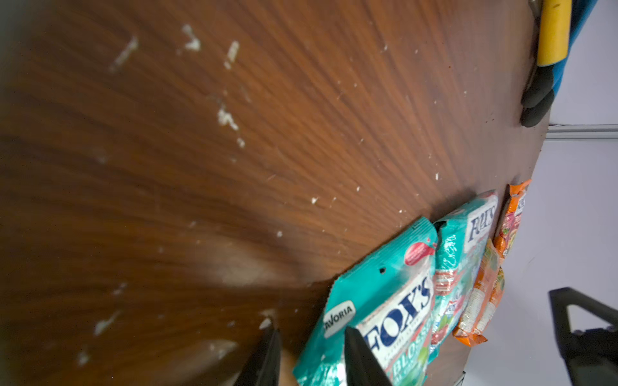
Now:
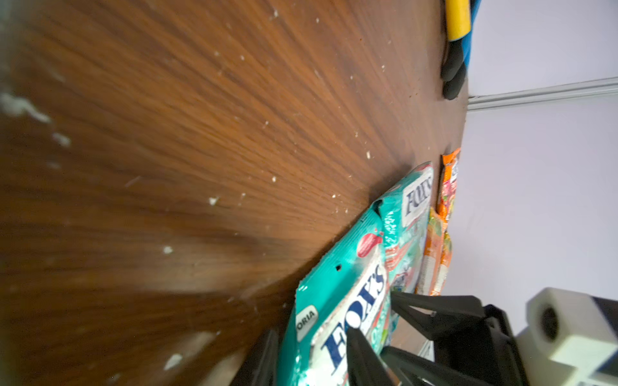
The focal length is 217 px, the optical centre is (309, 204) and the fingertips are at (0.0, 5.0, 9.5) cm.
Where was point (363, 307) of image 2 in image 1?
[403, 317]
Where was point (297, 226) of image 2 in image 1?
[367, 233]
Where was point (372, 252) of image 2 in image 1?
[421, 263]
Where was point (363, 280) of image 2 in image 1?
[407, 289]
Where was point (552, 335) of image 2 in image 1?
out of view
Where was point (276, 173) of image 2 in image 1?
[360, 184]
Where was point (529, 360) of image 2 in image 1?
out of view
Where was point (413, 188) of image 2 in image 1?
[478, 214]
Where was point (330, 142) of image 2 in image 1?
[406, 160]
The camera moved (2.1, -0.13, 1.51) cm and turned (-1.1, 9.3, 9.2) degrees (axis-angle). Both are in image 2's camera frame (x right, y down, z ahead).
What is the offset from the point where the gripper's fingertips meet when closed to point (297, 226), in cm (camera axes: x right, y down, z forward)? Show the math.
In image 1: (367, 233)
Lens distortion: small
Corrected for the turn = (367, 233) rotated by (1.1, -9.3, -9.2) degrees = (334, 221)
Parallax in x = 334 - 297 = 37 px
Pixels from centre = 334 - 309 = 25 px
Depth = (focal length * move right - pixels from centre * move ahead) / parallax = (217 * 2.1 - 25 * 1.51) / 37 = (455.7 - 37.75) / 37 = 417.95 / 37 = 11.3 cm
Right of the camera = (x - centre x) * depth / focal length = (297 - 309) * 11.3 / 217 = -0.6 cm
Down from the camera = (y - centre y) * depth / focal length = (226 - 204) * 11.3 / 217 = 1.1 cm
Offset = (right, down, depth) - fingertips = (-0.6, 1.1, 11.3) - (0.0, 5.0, 9.5) = (-0.6, -3.9, 1.8) cm
Between the fingers? no
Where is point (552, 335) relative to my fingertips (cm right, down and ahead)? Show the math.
In image 1: out of view, so can't triangulate
Depth: about 13.8 cm
Right of the camera: about 15.7 cm
Down from the camera: about 7.8 cm
Offset = (right, down, depth) - fingertips = (15.7, 7.8, 13.8) - (0.0, 5.0, 9.5) = (15.7, 2.8, 4.3) cm
Between the fingers? no
